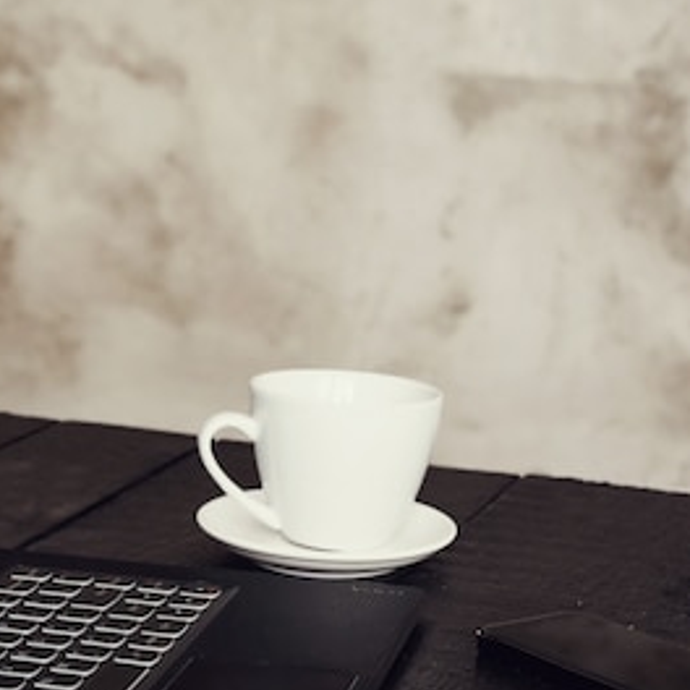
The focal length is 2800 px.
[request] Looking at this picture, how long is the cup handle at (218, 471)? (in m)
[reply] roughly 0.06m
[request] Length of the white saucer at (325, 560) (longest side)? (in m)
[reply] roughly 0.12m
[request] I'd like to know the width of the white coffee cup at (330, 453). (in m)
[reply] roughly 0.08m
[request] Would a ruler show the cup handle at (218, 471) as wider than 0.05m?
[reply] no
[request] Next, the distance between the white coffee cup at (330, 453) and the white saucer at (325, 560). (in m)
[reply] roughly 0.05m
